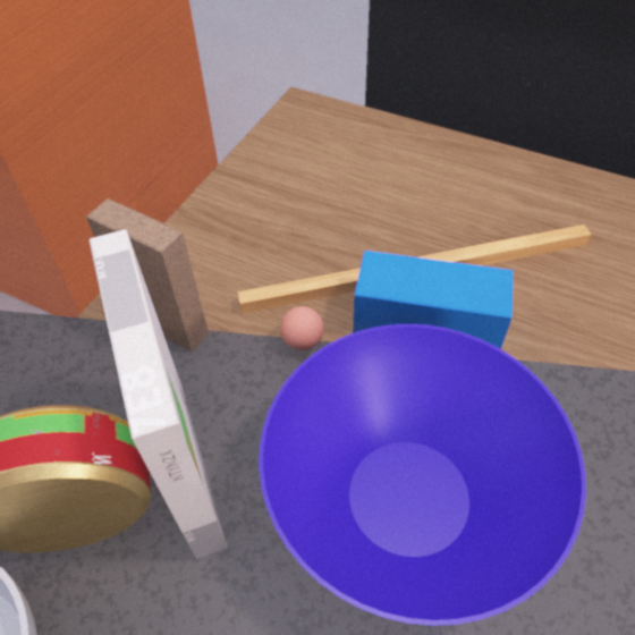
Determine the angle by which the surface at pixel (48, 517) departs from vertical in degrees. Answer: 0°
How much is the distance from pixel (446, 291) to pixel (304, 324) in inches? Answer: 3 inches
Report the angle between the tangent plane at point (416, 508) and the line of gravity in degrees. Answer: 90°
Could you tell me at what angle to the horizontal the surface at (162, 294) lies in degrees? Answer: 90°
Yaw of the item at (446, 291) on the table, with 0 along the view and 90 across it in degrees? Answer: 77°
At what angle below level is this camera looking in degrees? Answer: 52°
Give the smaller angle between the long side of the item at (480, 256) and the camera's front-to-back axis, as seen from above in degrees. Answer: 78°
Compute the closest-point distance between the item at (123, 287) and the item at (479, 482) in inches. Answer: 1 inch
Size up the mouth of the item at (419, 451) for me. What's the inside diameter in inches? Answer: 6 inches
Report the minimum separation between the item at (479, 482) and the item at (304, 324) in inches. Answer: 2 inches
